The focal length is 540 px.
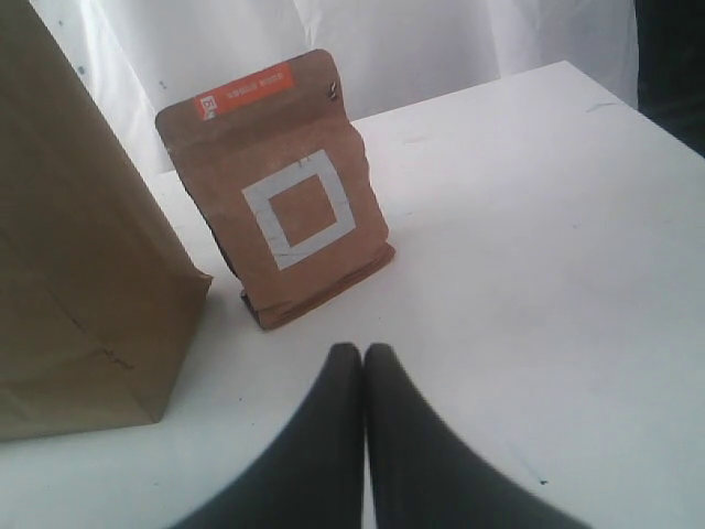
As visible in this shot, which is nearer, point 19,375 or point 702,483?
point 702,483

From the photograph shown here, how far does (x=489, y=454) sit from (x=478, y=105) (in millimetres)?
509

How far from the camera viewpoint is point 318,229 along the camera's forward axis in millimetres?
407

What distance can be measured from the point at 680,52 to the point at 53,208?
92.7cm

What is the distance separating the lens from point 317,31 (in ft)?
2.571

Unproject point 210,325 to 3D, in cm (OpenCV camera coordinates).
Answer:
(-11.8, 7.0, 45.4)

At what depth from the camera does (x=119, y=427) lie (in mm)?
377

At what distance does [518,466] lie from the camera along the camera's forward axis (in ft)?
0.914

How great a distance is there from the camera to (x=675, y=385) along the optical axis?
295 millimetres

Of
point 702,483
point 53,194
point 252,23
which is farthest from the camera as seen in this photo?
point 252,23

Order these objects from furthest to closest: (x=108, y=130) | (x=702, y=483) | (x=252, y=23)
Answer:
(x=252, y=23) → (x=108, y=130) → (x=702, y=483)

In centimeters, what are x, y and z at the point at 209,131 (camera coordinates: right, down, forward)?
(-9.4, -7.3, 35.9)

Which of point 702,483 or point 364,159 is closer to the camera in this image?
point 702,483

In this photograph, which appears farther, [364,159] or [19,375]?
[364,159]

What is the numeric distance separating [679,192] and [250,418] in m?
0.371

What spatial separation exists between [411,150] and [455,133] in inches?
2.23

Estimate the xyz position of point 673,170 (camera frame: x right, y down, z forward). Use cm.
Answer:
(27.3, -6.1, 46.5)

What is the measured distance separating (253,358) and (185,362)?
5.9 cm

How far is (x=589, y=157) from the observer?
1.701 feet

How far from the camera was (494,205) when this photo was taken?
48.9 centimetres

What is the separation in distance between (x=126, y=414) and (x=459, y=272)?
0.848 feet

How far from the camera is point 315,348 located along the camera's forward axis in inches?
15.51

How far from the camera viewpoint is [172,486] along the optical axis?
327 millimetres
